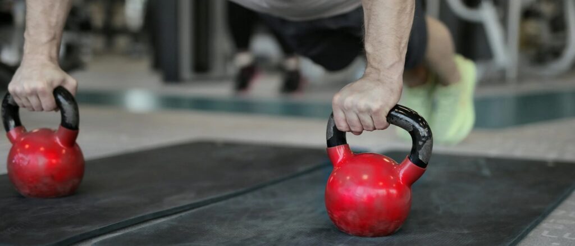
Q: Tell me the actual length of the black kettlebell handle at 402,122.
A: 0.17 m
Q: Across, is the neon yellow shoe at 455,106 bigger than 0.063 m?
A: Yes
Q: Is the red kettlebell at 374,179's width under 0.2 m?
A: Yes
Q: i need the depth for the neon yellow shoe at 455,106
A: 2.62 m
